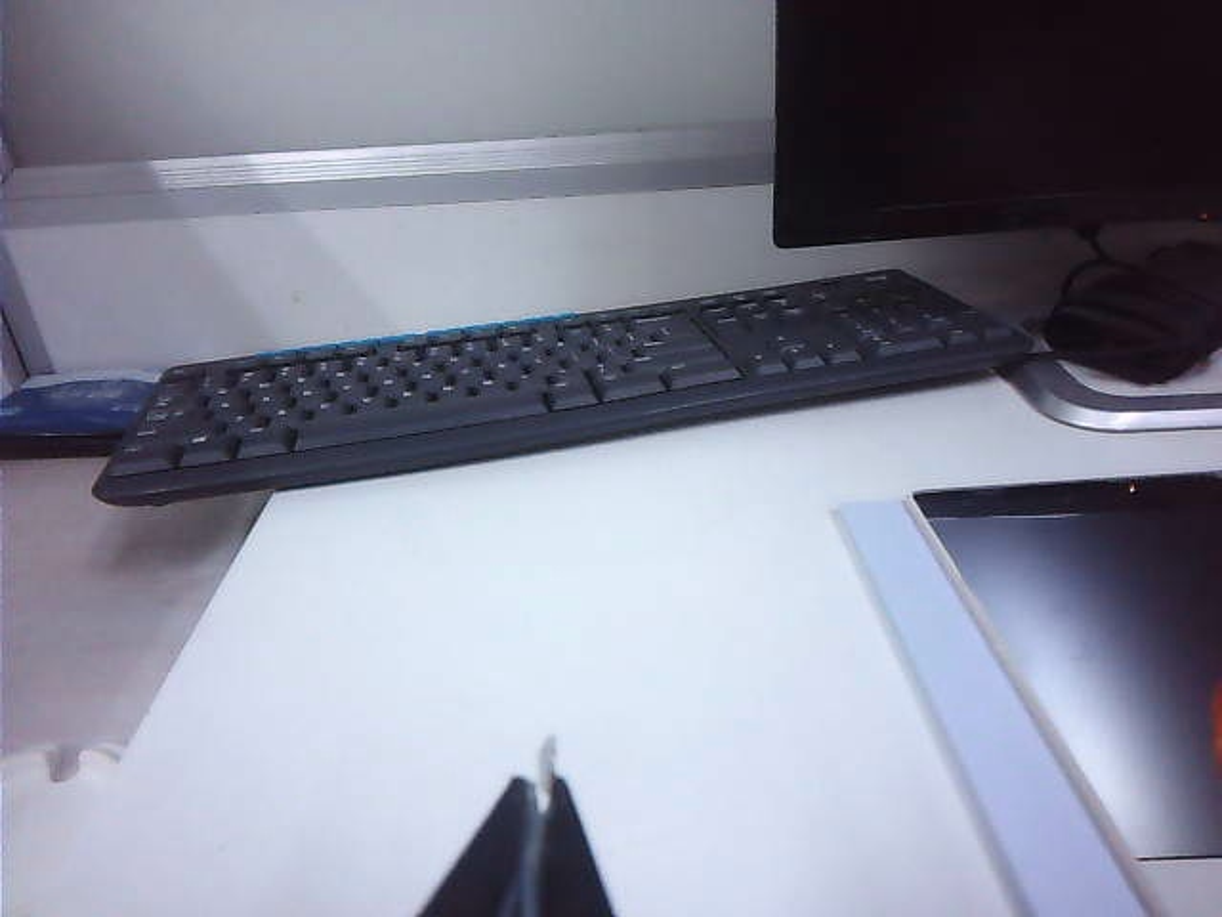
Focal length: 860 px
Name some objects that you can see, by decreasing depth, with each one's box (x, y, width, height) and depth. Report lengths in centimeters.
blue plastic packet: [0, 371, 157, 86]; 50.5 cm
black cable bundle: [1043, 227, 179, 157]; 42.9 cm
black keyboard: [94, 271, 937, 233]; 41.2 cm
black monitor: [773, 0, 449, 246]; 37.7 cm

